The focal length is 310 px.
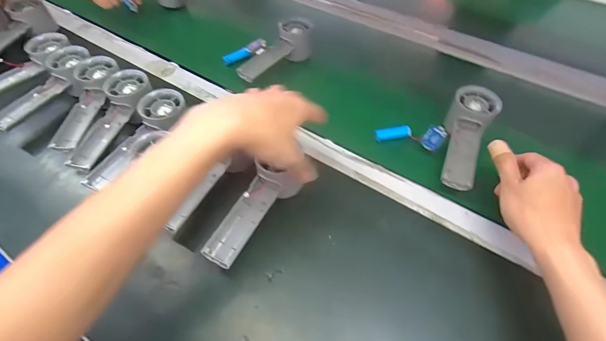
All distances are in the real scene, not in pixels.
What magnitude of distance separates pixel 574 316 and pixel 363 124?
38.4cm

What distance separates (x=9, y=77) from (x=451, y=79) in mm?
1072

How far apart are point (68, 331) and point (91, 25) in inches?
23.85

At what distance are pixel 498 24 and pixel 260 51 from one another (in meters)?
0.901

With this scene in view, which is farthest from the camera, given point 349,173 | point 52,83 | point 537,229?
point 52,83

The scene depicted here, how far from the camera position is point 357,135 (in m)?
0.561

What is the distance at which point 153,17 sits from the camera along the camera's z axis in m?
0.667

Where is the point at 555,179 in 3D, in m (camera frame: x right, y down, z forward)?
(0.247, 0.009, 0.307)

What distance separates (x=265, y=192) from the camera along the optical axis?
0.366 meters

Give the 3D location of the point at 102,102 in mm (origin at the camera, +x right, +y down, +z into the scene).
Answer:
(-286, -97, 448)

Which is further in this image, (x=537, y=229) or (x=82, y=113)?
(x=82, y=113)

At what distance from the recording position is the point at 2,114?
43.2 cm

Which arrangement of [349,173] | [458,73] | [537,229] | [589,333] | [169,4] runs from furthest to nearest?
[458,73]
[169,4]
[349,173]
[537,229]
[589,333]

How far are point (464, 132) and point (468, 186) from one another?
3.48 inches

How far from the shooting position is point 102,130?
1.377 ft

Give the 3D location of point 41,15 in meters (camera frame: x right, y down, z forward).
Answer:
(-0.488, -0.290, 0.585)

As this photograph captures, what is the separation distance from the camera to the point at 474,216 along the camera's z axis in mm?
375

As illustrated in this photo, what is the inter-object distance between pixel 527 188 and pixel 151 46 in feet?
2.466

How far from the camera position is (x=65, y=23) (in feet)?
2.000

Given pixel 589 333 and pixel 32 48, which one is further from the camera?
pixel 32 48

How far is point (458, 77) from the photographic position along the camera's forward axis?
3.323 feet

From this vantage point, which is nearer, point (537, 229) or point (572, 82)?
point (537, 229)

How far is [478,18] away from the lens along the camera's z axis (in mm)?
1030
